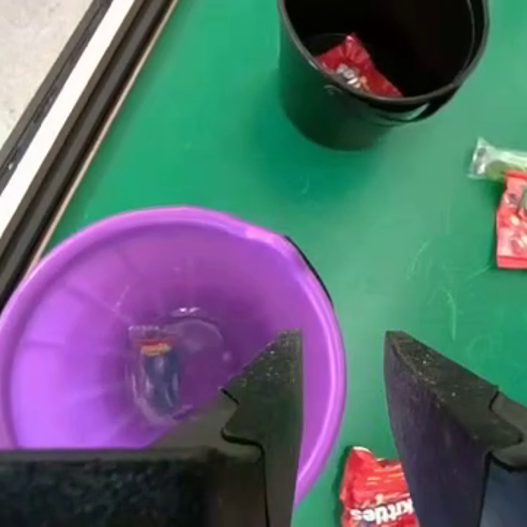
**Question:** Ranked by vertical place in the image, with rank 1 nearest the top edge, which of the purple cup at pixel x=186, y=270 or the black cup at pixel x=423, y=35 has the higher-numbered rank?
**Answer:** the purple cup

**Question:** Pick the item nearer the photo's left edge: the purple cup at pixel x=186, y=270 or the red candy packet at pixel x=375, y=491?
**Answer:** the purple cup

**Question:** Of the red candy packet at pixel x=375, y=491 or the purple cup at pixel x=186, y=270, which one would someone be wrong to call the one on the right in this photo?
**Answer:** the purple cup

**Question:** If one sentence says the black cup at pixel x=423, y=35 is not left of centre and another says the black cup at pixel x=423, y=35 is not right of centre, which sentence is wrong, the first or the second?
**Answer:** the second

